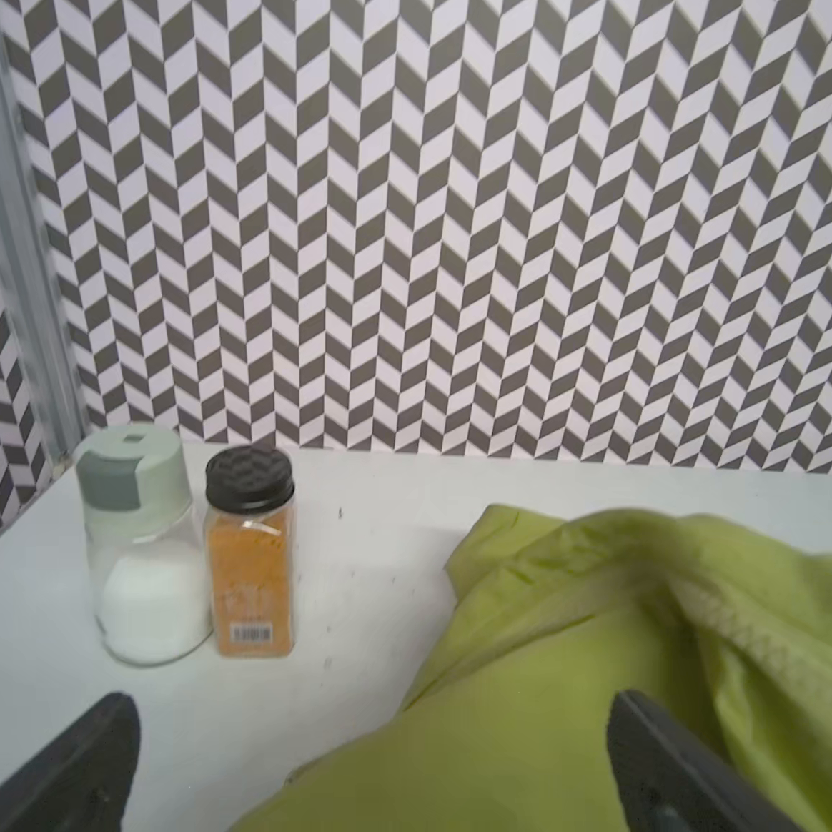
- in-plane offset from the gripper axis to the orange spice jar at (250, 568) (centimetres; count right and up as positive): (-5, -8)
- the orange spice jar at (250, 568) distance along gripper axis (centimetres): 13
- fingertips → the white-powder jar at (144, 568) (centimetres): 18
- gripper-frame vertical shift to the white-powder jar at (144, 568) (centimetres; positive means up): -8
